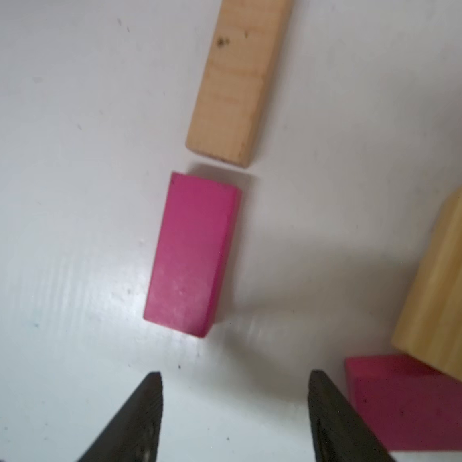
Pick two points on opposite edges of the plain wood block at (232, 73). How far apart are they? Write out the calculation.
True size ≈ 2.8 cm
Opposite edges: (205, 66), (270, 84)
Apparent size = √((270 - 205)² + (84 - 66)²) = 67 px
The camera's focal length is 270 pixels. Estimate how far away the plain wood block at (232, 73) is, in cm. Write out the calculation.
Depth = focal length × true size / apparent size = 270 × 2.8 / 67 = 11.3 cm
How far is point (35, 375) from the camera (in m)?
0.143
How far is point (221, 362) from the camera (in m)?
0.132
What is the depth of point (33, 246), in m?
0.140
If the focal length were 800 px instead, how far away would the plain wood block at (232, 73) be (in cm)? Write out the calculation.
Depth = focal length × true size / apparent size = 800 × 2.8 / 67 = 33.4 cm
